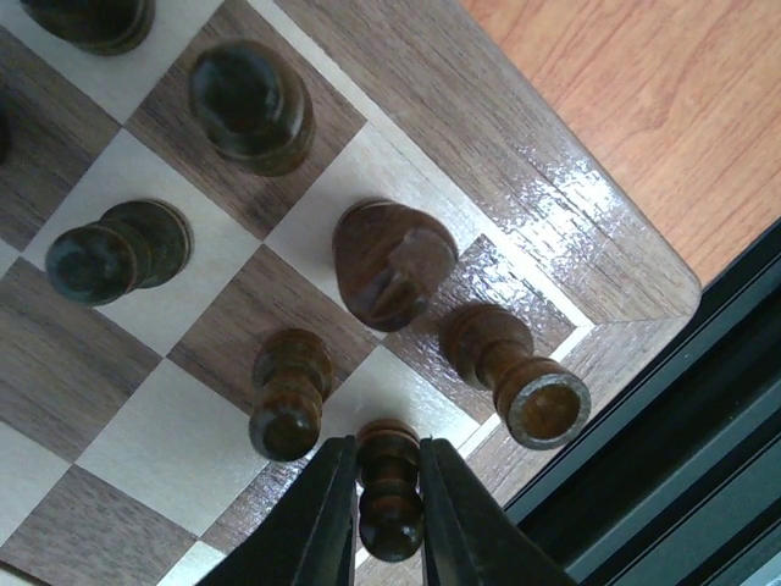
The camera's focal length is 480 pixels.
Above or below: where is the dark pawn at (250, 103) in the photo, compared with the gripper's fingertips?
above
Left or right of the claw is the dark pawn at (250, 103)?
left
